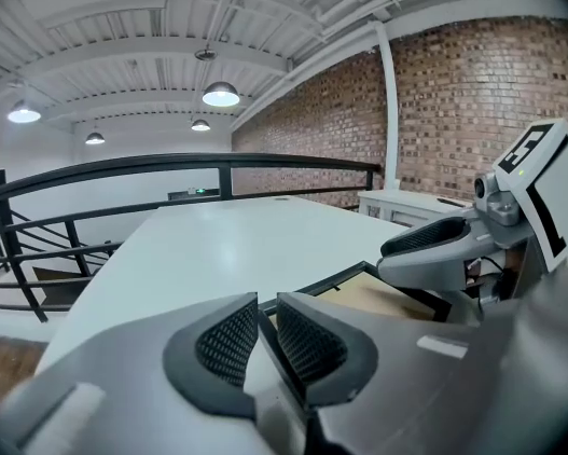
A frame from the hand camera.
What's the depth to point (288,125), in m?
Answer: 2.716
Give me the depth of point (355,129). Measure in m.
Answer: 1.740
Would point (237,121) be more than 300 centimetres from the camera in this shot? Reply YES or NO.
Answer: YES
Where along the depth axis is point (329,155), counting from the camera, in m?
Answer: 2.168
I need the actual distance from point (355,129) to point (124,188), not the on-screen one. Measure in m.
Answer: 6.034
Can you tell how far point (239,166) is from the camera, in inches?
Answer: 31.7
